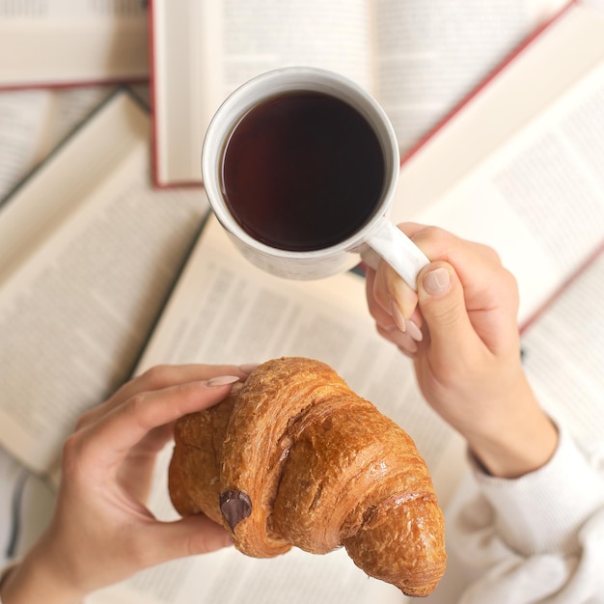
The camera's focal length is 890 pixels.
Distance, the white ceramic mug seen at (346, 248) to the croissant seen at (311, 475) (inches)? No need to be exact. around 4 inches
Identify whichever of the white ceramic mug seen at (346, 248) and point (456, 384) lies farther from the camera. point (456, 384)
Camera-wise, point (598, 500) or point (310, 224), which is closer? point (310, 224)
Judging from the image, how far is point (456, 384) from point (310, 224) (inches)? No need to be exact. around 5 inches
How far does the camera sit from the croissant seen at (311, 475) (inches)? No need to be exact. around 15 inches
